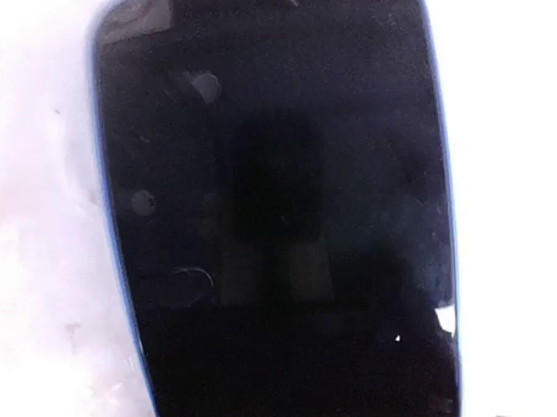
Q1. What's the depth to the spot at pixel (171, 41) (centimeters)?
A1. 8.5 centimeters, roughly.

Q2. What's the depth to the spot at pixel (219, 183) (centimeters)?
A2. 8.6 centimeters, roughly.

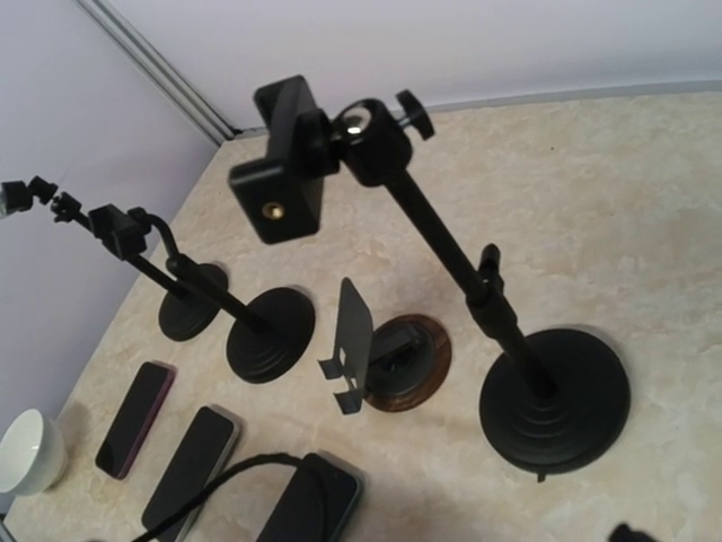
Q3. What's the depth to the spot at pixel (396, 43) (centimeters)?
A3. 66.8 centimeters, roughly.

Q4. What's the depth to the spot at pixel (533, 197) (centimeters)?
A4. 53.3 centimeters, roughly.

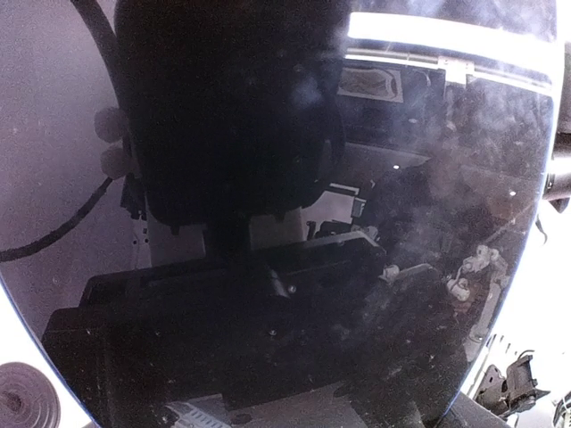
Q5. What's the depth to the spot at pixel (539, 360) (centimeters)?
A5. 37.6 centimeters, roughly.

Q6. What's the depth to the spot at pixel (358, 117) (centimeters)?
A6. 4.8 centimeters, roughly.

